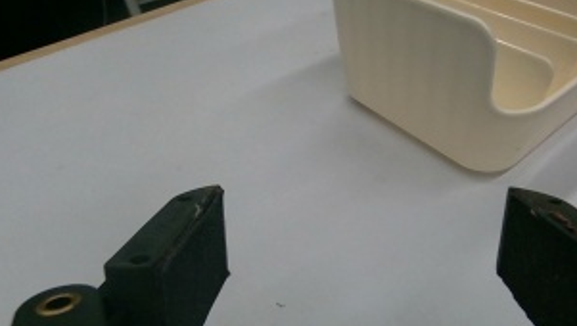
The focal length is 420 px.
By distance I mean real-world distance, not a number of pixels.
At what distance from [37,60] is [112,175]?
200 mm

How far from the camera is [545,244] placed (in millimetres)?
79

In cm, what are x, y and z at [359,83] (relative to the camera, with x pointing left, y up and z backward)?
(-4.6, 5.1, -26.8)

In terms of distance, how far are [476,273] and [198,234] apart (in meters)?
0.152

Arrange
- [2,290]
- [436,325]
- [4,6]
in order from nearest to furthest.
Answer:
[436,325] < [2,290] < [4,6]

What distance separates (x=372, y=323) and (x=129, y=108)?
0.242m

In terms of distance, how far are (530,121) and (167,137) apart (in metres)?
0.222

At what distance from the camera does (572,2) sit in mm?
244

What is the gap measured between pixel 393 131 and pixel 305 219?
0.293 ft

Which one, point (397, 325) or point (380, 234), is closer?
point (397, 325)

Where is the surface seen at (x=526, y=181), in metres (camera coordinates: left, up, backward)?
(-0.133, -0.010, -0.221)

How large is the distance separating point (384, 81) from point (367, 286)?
0.401 feet

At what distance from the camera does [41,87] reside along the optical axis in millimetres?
365

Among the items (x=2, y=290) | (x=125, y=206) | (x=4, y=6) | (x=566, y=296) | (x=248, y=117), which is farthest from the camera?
(x=4, y=6)

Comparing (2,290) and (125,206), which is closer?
(2,290)

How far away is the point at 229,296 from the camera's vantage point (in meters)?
0.196

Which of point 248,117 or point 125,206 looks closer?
point 125,206

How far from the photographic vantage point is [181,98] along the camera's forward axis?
1.069ft

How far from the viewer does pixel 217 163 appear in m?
0.267

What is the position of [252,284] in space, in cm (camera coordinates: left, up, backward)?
(1.7, -5.9, -19.9)

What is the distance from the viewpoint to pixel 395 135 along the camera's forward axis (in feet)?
0.865

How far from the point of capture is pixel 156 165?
0.893ft

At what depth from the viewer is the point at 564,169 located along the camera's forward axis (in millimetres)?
223
